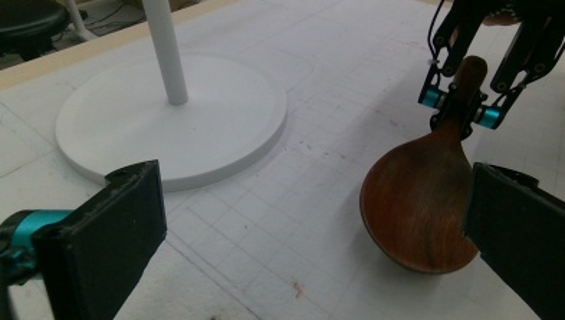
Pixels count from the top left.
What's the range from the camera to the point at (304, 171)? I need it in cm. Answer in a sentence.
From the viewpoint of this photo, the point at (304, 171) is 25.2 cm away.

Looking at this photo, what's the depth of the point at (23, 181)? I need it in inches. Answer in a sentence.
The camera sees the point at (23, 181) at a depth of 9.1 in.

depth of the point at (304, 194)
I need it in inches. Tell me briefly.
The depth of the point at (304, 194) is 9.3 in.

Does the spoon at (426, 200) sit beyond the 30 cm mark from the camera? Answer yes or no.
no

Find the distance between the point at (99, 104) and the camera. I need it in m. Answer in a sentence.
The range from the camera to the point at (99, 104) is 0.289 m.

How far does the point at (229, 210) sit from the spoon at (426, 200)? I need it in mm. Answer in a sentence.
The segment joining the spoon at (426, 200) and the point at (229, 210) has a length of 131 mm.

